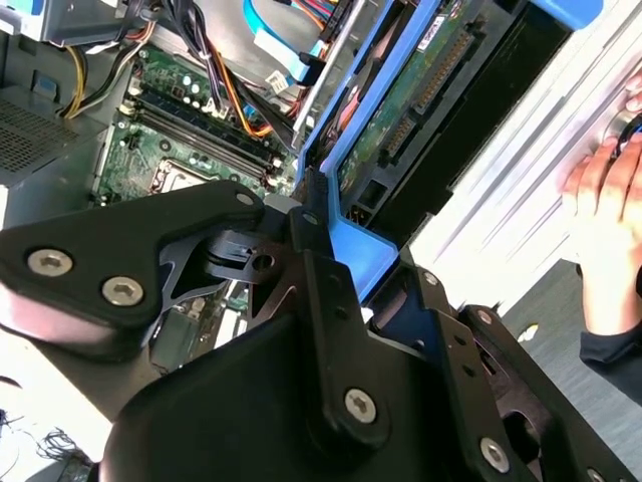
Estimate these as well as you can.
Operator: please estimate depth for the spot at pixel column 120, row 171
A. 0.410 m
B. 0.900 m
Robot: A
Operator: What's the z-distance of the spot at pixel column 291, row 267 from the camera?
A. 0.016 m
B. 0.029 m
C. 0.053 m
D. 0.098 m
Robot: D
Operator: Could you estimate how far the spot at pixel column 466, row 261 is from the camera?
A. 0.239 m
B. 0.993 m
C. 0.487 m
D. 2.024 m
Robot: C
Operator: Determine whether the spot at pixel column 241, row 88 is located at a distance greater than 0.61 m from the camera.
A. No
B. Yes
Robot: A
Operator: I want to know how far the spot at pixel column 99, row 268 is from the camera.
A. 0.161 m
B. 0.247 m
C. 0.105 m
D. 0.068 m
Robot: D
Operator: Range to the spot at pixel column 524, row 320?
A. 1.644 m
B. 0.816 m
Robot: A
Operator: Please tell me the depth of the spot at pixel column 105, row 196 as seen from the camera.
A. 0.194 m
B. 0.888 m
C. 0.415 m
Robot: C
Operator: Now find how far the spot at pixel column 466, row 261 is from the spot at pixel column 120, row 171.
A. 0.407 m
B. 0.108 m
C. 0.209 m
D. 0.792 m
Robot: A
